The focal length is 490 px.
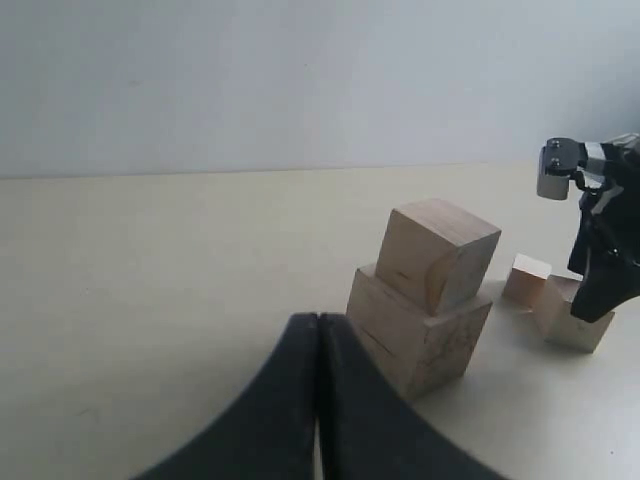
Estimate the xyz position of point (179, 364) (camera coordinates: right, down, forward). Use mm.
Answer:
(-108, 114, 386)

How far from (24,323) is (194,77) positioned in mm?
388

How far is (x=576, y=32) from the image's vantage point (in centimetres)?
93.7

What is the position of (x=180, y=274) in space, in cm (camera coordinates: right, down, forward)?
(-13.8, 5.7, 49.4)

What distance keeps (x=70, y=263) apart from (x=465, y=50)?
27.29 inches

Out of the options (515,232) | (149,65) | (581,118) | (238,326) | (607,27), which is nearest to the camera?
(238,326)

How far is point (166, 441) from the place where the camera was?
324 mm

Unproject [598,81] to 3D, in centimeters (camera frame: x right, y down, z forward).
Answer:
(58.4, -28.4, 103.7)

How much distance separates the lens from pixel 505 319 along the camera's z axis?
0.508 metres

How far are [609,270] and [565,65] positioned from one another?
0.732 m

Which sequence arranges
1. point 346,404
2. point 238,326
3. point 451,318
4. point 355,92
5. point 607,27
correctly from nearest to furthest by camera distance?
point 346,404, point 451,318, point 238,326, point 355,92, point 607,27

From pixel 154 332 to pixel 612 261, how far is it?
365 mm

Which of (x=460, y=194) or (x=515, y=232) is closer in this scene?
(x=515, y=232)

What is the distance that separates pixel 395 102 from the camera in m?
0.835

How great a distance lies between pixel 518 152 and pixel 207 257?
0.766m

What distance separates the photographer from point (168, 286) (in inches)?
18.60

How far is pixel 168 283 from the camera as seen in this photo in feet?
1.566

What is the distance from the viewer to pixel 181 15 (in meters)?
0.622

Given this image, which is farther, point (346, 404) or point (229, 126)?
point (229, 126)

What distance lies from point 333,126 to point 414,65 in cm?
16.8

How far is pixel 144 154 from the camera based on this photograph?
688 millimetres

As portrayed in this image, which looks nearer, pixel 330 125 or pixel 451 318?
pixel 451 318

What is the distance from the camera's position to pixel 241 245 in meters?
0.562
